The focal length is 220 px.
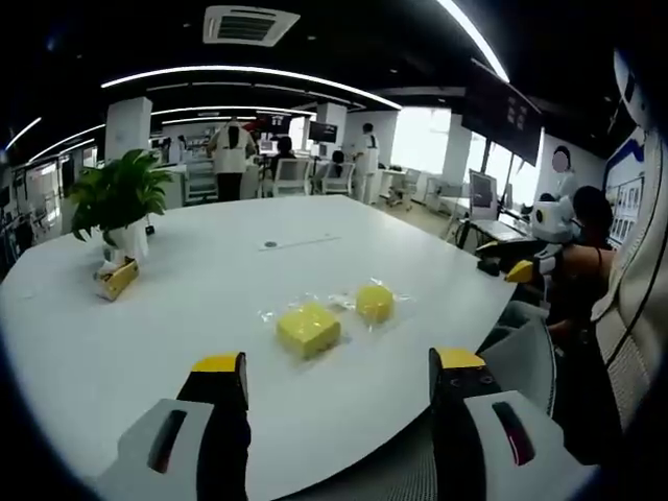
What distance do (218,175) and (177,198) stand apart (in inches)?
27.62

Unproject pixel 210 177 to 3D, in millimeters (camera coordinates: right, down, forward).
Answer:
(-1846, -1046, 2678)

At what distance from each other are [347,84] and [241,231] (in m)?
4.82

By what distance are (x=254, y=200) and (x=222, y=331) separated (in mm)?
913

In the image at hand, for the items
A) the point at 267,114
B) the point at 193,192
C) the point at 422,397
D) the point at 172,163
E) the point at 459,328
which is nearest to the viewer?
the point at 422,397

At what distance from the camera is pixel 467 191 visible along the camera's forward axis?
13.151 feet

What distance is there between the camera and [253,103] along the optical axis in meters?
5.25

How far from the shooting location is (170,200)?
2.31 metres

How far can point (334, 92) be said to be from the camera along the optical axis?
16.213 ft

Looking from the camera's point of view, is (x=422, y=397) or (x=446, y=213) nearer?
(x=422, y=397)

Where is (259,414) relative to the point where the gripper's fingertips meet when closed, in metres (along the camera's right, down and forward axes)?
(-0.103, 0.168, 0.096)

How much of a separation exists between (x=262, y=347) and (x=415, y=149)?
572.0 centimetres

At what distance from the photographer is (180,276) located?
0.45 m

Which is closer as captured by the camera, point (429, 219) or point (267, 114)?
point (267, 114)

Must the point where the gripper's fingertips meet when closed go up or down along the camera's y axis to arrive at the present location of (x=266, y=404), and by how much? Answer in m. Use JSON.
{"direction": "down", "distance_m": 0.161}

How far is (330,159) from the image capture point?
3.95 m

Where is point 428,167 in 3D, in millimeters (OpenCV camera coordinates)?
(2177, -2009, 4773)

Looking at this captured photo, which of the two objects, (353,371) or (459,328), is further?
(459,328)

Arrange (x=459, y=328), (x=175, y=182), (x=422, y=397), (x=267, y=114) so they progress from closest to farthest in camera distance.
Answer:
1. (x=422, y=397)
2. (x=459, y=328)
3. (x=175, y=182)
4. (x=267, y=114)

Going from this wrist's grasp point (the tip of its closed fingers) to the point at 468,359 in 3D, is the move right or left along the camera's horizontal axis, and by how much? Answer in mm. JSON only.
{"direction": "right", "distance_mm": 56}

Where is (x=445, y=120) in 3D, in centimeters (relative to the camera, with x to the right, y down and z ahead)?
(254.8, -310.4, 416.3)

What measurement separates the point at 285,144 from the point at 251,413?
308.7cm

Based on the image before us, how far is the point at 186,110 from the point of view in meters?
4.14

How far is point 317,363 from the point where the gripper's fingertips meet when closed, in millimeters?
237

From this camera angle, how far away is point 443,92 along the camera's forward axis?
124.16 inches

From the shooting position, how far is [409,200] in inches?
181.34

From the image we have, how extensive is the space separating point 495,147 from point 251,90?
20.426 feet
